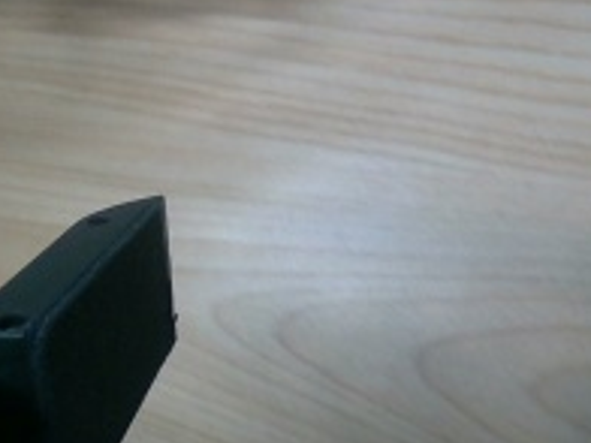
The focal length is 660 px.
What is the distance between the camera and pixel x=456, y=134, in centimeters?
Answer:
about 14.9 cm
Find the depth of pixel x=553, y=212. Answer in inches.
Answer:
about 5.2 in
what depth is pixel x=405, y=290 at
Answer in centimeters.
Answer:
about 13.2 cm
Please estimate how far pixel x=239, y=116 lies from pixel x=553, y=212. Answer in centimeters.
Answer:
about 8.3 cm
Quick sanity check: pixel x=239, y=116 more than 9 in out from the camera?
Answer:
no
